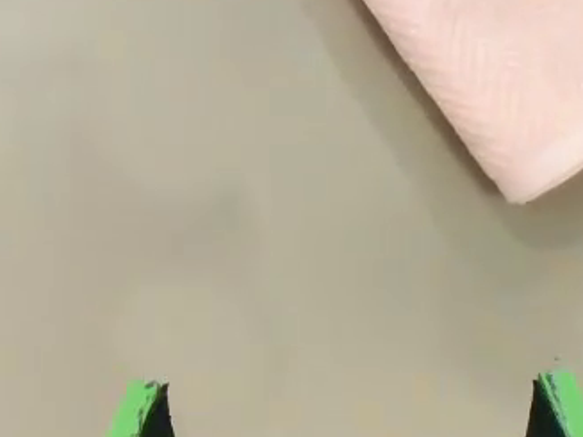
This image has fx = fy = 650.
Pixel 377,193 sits 39.6 centimeters from the camera.
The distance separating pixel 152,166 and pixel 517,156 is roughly 21.6 centimeters.
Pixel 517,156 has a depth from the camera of 36.5 centimeters.
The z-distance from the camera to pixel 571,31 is 38.7 centimeters.
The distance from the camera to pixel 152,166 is 37.4 centimeters.
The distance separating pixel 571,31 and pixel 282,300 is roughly 25.6 centimeters.
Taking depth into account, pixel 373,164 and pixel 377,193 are 1.8 centimeters apart.
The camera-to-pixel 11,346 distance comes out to 33.9 centimeters.
